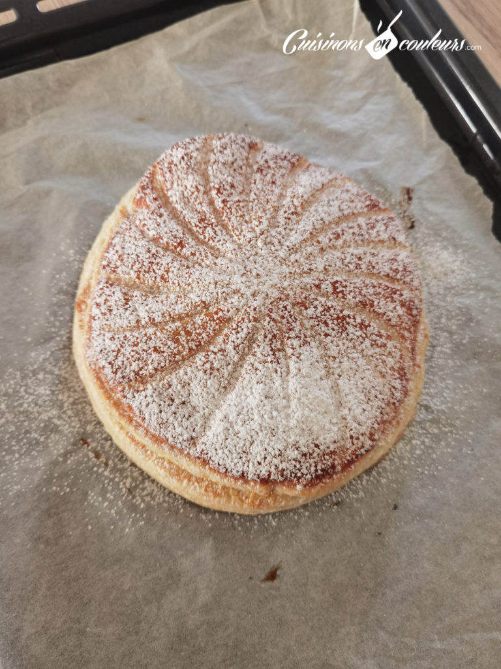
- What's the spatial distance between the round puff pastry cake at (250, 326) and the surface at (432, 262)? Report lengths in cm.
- Around 16.3 centimeters
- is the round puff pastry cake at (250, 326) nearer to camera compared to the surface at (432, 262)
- Yes
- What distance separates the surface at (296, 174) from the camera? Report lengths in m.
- Around 0.460 meters
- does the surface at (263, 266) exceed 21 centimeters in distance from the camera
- Yes
